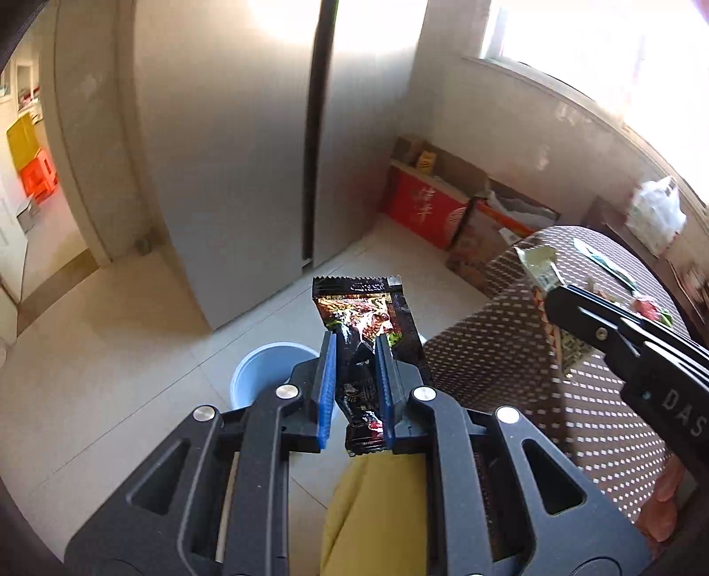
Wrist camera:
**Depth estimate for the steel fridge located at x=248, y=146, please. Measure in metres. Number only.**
0.559

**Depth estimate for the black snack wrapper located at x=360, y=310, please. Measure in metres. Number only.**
0.138

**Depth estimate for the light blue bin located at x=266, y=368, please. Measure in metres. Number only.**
0.655

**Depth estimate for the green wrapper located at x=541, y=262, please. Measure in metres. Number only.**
0.124

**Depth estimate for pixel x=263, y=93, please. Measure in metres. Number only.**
0.489

